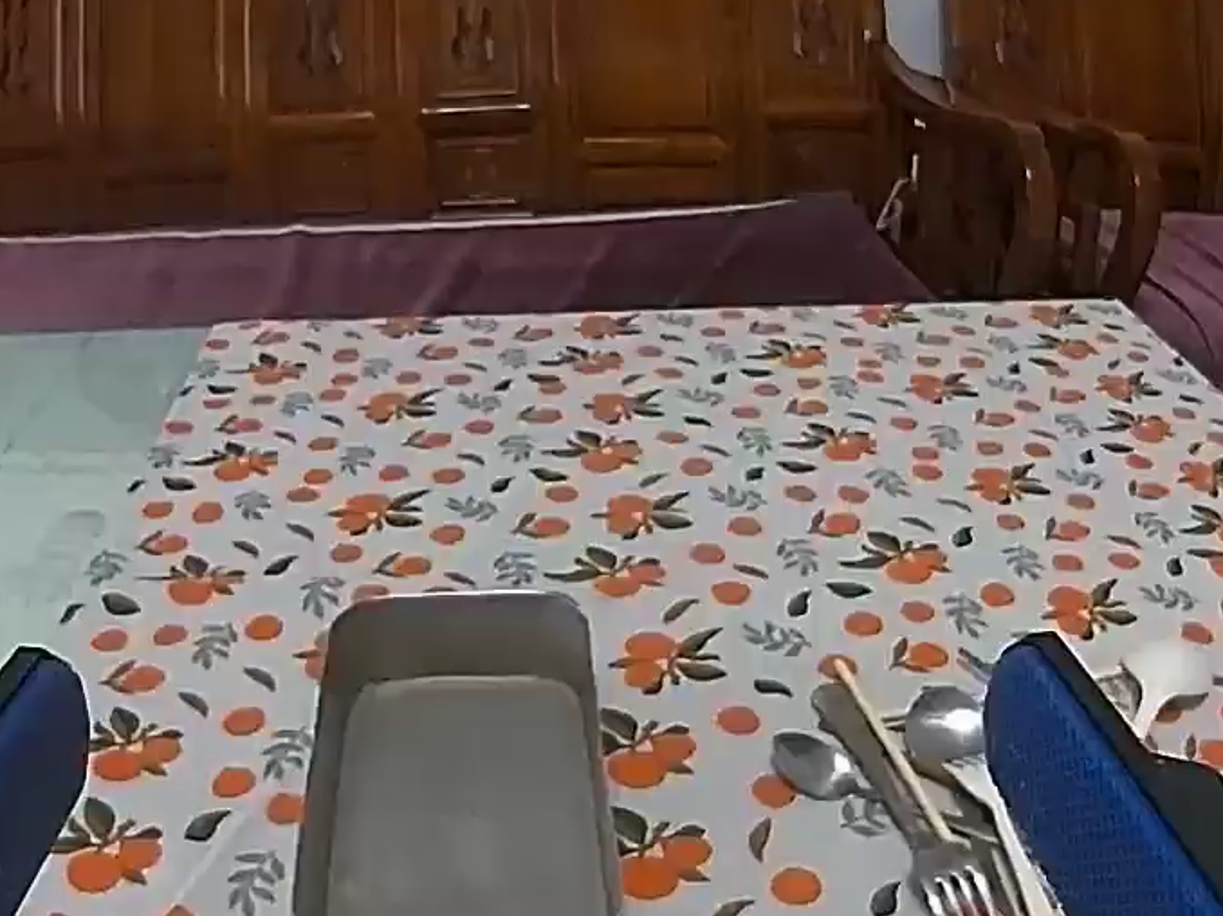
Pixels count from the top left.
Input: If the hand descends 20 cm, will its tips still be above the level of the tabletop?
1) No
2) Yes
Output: 2)
